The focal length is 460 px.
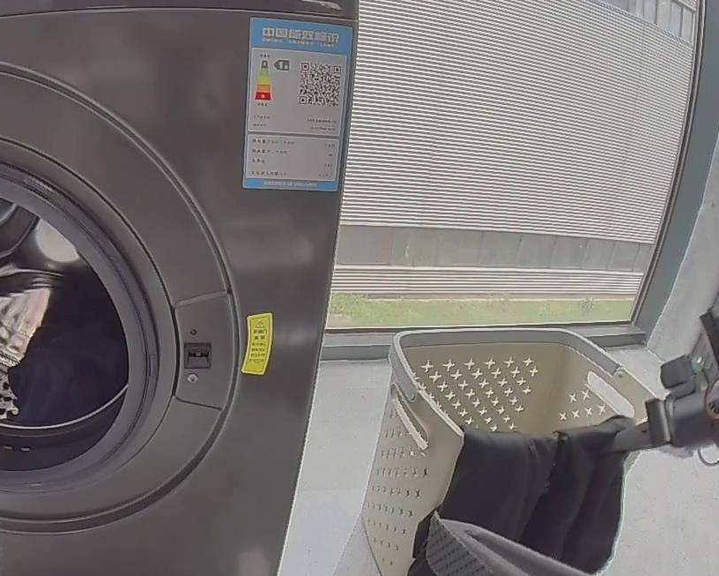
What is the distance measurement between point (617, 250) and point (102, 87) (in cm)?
175.0

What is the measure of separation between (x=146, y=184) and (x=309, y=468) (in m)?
0.73

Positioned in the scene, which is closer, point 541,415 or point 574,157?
point 541,415

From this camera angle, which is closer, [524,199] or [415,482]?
[415,482]

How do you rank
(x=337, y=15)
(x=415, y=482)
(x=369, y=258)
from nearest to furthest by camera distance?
(x=337, y=15) < (x=415, y=482) < (x=369, y=258)

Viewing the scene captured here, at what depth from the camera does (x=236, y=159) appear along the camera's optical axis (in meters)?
0.28

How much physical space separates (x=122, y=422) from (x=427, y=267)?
3.616ft

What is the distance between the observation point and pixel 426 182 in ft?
4.08

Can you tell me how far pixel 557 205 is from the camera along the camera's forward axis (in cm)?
143.5

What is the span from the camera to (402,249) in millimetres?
1300

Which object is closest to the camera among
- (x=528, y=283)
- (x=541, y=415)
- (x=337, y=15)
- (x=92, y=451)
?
(x=337, y=15)

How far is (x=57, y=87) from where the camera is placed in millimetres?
228

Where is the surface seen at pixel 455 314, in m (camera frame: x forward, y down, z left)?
(1.459, 0.080, -0.296)

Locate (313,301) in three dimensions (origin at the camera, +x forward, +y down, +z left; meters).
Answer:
(0.346, 0.010, 0.034)

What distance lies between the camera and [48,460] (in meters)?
0.35

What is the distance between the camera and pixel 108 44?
228 mm

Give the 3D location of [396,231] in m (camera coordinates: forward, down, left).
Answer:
(1.270, -0.151, -0.103)

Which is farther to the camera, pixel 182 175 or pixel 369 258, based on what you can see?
pixel 369 258

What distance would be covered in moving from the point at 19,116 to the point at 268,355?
0.829ft

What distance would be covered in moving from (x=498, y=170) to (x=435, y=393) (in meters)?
0.79

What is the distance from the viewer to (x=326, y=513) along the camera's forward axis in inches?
30.36

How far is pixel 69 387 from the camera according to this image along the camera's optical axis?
16.99 inches

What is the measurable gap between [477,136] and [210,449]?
3.671ft
